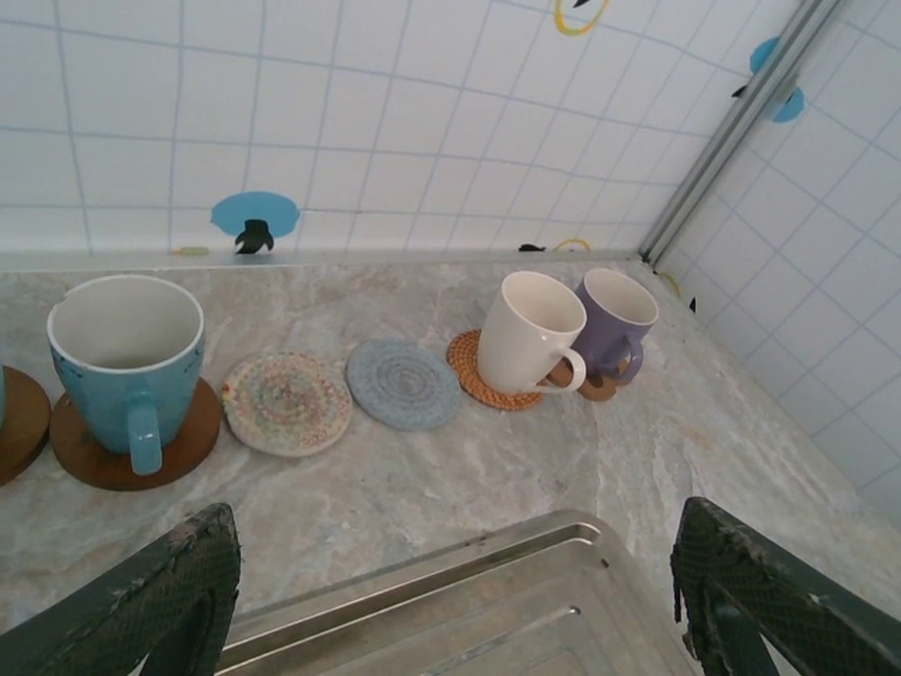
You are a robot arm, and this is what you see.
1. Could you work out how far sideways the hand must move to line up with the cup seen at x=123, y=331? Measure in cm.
Roughly 21.6 cm to the left for the cup seen at x=123, y=331.
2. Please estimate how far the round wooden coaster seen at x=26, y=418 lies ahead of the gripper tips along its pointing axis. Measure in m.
The round wooden coaster seen at x=26, y=418 is 0.232 m ahead.
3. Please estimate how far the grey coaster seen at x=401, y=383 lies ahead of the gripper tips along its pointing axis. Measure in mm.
About 363 mm, forward only.
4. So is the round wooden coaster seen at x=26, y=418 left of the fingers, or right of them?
Left, as far as I can tell.
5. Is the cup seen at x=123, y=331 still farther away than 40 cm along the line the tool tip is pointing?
no
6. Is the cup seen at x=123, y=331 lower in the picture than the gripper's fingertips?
No.
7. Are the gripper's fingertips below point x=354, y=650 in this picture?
No.
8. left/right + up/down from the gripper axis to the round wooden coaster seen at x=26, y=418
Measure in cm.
Aligning the claw with the round wooden coaster seen at x=26, y=418 in the tool frame takes 28.8 cm to the left and 14.3 cm down.
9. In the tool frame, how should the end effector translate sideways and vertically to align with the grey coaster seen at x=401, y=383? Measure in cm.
To center the grey coaster seen at x=401, y=383 on the tool axis, the gripper moves 4.6 cm to the left and 19.6 cm down.
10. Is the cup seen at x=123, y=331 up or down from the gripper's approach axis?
For pointing at the cup seen at x=123, y=331, the required vertical shift in the tool frame is down.
